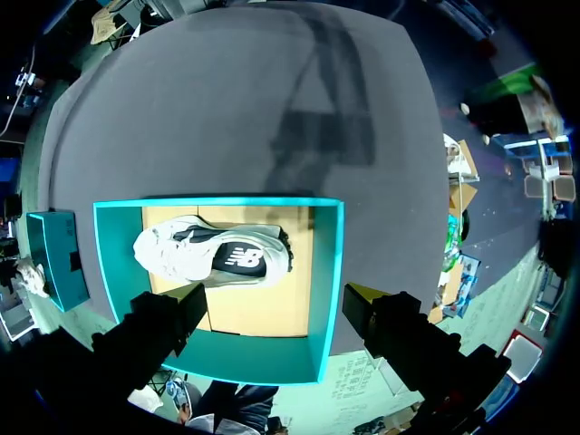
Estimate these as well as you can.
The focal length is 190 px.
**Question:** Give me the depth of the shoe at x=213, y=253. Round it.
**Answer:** About 23 centimetres.

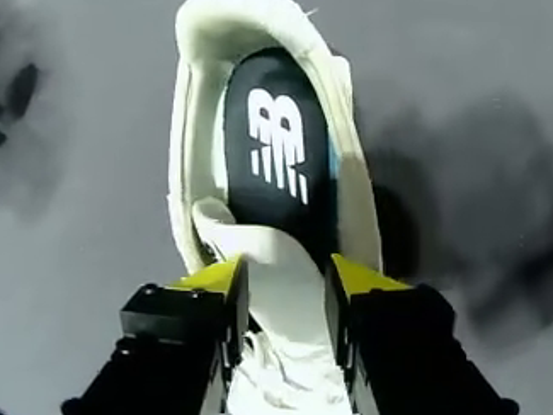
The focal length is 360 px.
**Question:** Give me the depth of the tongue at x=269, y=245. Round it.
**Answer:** About 13 centimetres.

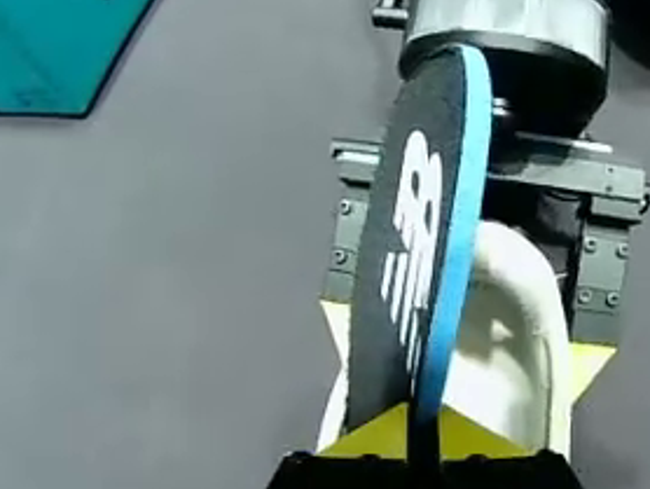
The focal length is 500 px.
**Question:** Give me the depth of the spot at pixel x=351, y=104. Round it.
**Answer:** About 29 centimetres.

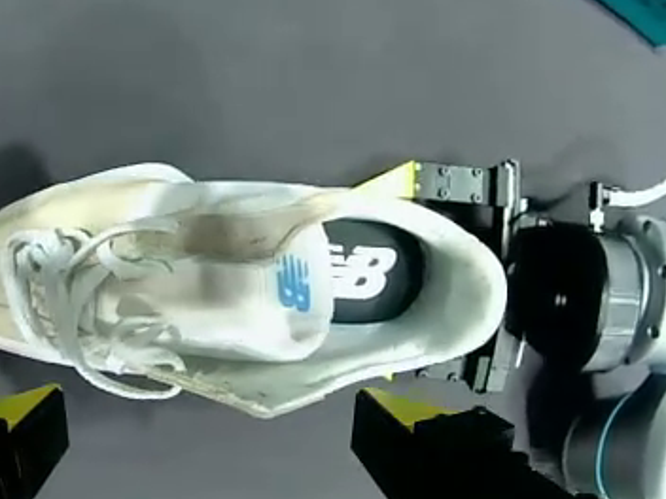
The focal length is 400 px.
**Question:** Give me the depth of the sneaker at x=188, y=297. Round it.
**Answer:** About 16 centimetres.

